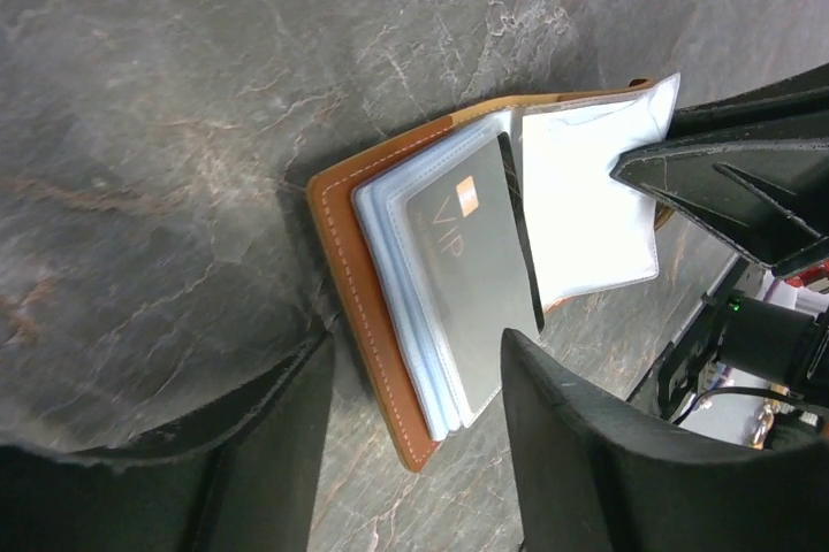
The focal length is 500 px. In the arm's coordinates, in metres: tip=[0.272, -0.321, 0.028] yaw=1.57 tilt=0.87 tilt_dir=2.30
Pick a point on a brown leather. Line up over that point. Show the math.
Brown leather: at (333, 184)
Spot straight below the gripper: (412, 338)
Gap right in the image ~ -0.019 m
Gap up in the image ~ 0.047 m
Image right, in the arm's axes = (cos(yaw), sin(yaw)) = (cos(1.57), sin(1.57)) = (0.001, 1.000)
Image up, in the arm's axes = (-sin(yaw), cos(yaw)) = (-1.000, 0.001)
Move = gap right * image right + gap up * image up = -0.019 * (0.001, 1.000) + 0.047 * (-1.000, 0.001) = (-0.047, -0.019) m
Goal = tip + move = (0.272, -0.321) + (-0.047, -0.019) = (0.225, -0.340) m
Length of the move = sqrt((-0.047)**2 + (-0.019)**2) = 0.051 m
Lined up already (within 0.02 m)? 0.051 >= 0.02, so no
